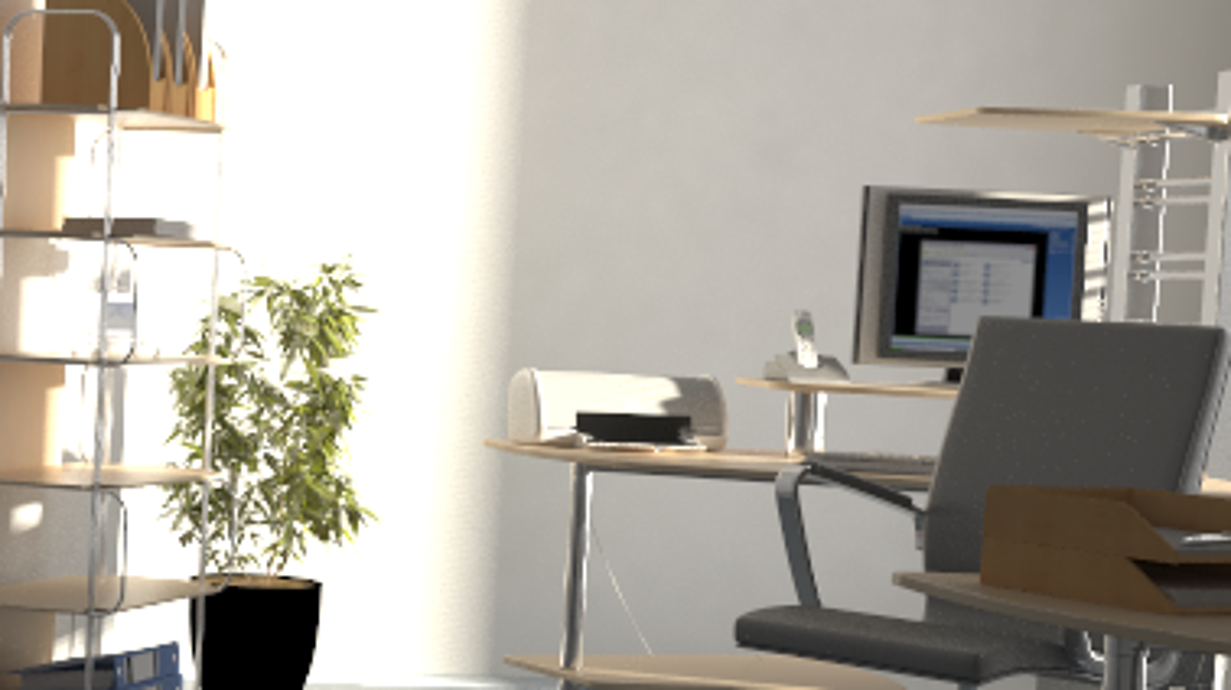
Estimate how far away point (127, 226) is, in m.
6.076
